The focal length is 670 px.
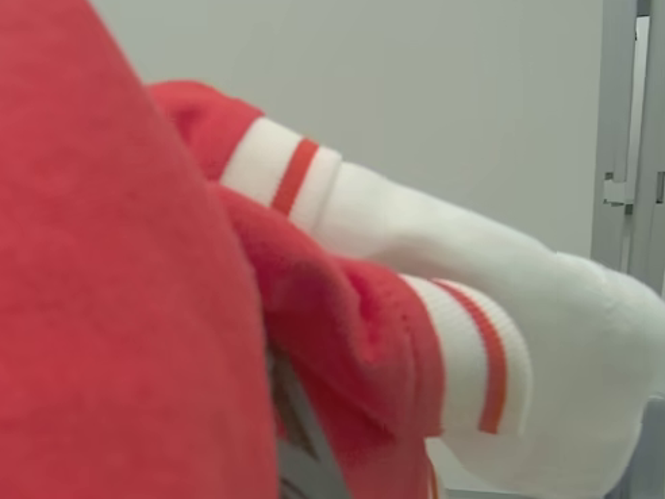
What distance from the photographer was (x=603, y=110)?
78.8cm

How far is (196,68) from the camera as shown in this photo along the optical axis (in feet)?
2.743

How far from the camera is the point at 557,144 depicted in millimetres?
802

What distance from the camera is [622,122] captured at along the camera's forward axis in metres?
0.789

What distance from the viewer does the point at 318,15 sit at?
0.805m

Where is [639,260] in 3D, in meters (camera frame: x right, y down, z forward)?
(0.337, 0.015, 0.810)

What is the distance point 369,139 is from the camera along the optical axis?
0.830 metres

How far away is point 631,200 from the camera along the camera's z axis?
0.804 m

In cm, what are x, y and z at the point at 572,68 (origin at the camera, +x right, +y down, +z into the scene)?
(25.2, -19.2, 78.2)

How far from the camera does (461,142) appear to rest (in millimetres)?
816

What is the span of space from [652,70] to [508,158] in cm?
16.1

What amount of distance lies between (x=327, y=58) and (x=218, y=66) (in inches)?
5.33

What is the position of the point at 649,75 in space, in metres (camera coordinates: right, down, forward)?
(0.325, -0.180, 0.773)

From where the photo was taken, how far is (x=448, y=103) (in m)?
0.809
